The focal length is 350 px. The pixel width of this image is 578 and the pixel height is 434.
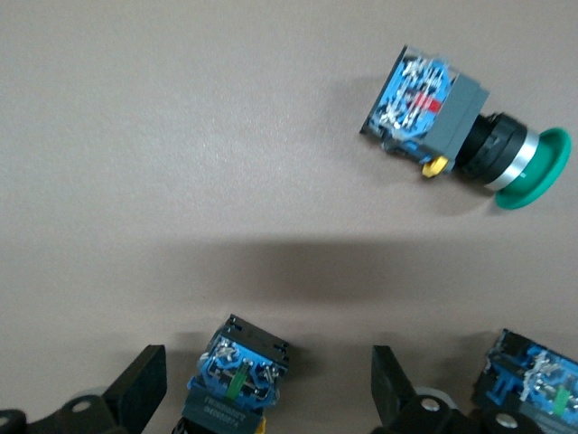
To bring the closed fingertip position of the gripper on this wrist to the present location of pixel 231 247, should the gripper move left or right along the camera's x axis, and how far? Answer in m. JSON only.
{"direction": "left", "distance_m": 0.019}

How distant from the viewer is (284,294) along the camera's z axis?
172 mm

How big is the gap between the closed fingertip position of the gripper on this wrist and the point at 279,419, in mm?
39

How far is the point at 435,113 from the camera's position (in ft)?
0.463

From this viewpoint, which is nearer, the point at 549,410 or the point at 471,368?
the point at 549,410

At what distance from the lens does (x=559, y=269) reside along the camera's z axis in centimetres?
17.2

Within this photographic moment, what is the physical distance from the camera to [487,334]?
0.174 metres

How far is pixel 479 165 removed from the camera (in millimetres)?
145

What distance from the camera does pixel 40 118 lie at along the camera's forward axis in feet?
0.551

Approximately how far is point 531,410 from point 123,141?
0.219 m

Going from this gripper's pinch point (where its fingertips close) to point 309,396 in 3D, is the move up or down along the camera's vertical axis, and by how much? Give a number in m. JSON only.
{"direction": "down", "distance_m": 0.026}

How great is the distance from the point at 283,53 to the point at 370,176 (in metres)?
0.072

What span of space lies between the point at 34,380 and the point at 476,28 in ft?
0.910

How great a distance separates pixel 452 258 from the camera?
172 millimetres

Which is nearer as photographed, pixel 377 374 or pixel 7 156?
pixel 377 374

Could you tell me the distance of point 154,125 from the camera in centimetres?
16.8

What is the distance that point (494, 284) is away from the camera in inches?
6.79

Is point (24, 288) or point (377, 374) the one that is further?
point (24, 288)

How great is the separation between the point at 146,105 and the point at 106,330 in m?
0.112

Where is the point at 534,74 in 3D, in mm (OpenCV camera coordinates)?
(117, -71, 168)

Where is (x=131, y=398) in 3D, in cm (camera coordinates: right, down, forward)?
(-5.5, 6.0, 11.8)

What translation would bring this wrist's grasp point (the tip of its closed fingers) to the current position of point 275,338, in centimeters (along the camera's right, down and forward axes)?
(0.3, -0.5, 0.6)

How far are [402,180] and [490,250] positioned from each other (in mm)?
56

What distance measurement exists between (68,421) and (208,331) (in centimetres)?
7.9

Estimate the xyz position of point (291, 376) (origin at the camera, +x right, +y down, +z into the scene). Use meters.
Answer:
(0.000, 0.078, 0.174)
